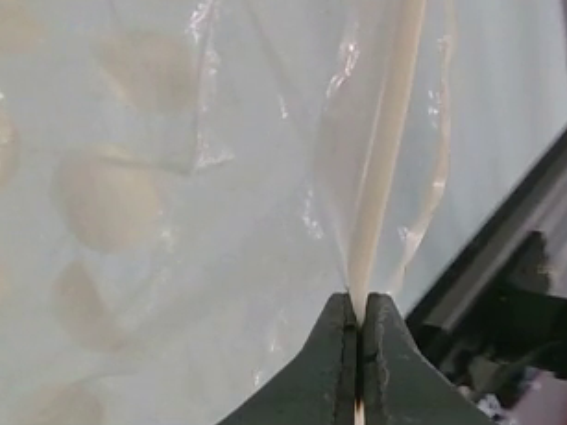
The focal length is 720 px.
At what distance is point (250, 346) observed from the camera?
0.409 meters

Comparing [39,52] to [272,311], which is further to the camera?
[272,311]

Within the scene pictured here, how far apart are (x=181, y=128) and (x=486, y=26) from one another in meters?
0.314

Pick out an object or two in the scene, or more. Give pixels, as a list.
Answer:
- whitish zipper (409,50)

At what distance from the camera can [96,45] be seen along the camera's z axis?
0.324m

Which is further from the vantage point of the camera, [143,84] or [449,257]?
[449,257]

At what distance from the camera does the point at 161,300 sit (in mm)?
362

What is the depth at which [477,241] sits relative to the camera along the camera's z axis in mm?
586

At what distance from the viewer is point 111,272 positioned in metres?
0.341

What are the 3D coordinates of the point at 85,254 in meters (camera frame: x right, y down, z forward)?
(-0.087, 0.018, 0.331)

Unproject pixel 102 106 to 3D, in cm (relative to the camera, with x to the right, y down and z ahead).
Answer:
(-7.9, -4.7, 32.8)

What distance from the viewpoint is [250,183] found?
1.285 ft

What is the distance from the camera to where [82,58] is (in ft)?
1.048

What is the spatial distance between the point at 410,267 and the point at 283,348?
0.137m

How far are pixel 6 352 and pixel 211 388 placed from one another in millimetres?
117

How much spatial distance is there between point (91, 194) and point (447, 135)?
29.8 centimetres

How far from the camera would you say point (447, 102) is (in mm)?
533

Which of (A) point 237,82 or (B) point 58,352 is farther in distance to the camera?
(A) point 237,82
